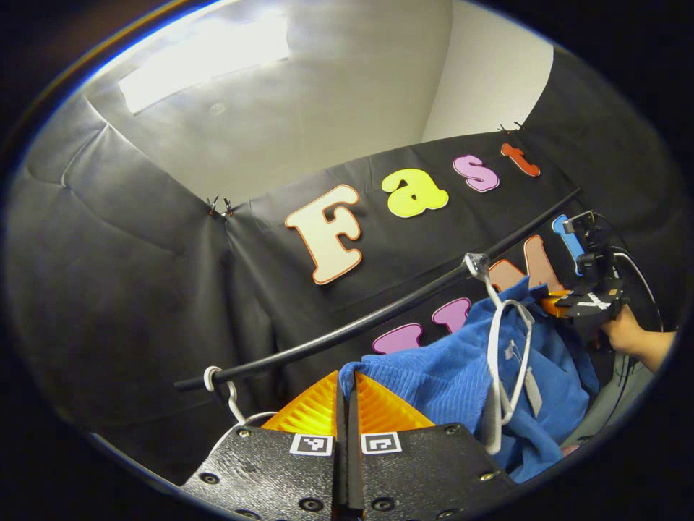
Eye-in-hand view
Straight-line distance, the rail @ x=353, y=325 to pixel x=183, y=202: 65.0 cm.
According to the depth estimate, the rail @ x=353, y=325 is 23.1 cm from the camera.
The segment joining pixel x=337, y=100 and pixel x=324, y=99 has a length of 9.7 cm.
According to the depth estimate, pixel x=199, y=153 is 117.2 cm from the camera.
